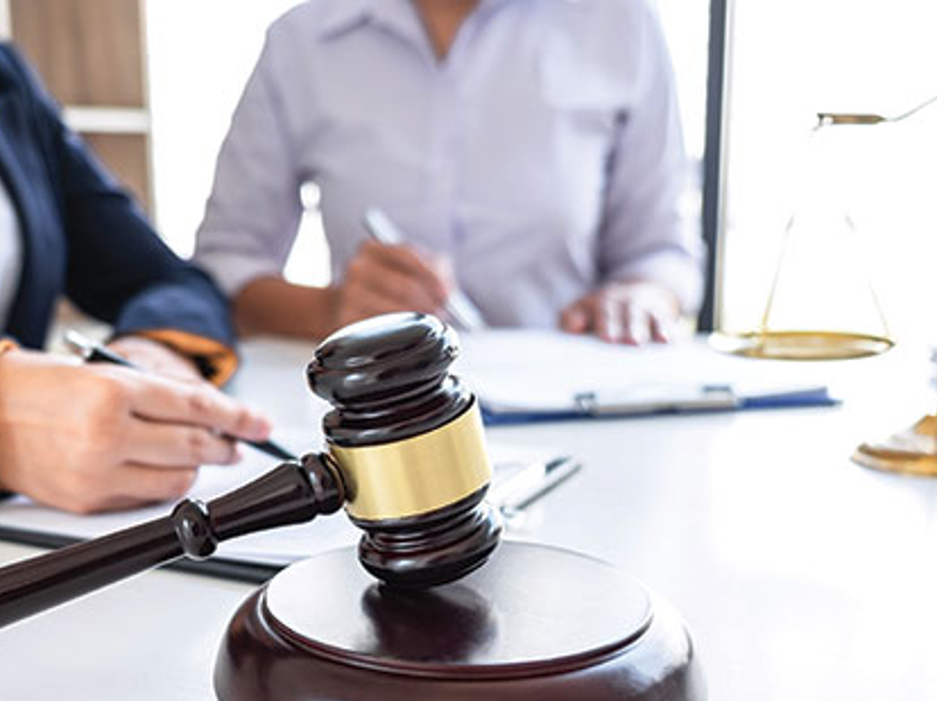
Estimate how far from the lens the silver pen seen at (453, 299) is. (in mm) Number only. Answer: 1088
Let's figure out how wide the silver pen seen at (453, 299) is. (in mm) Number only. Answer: 10
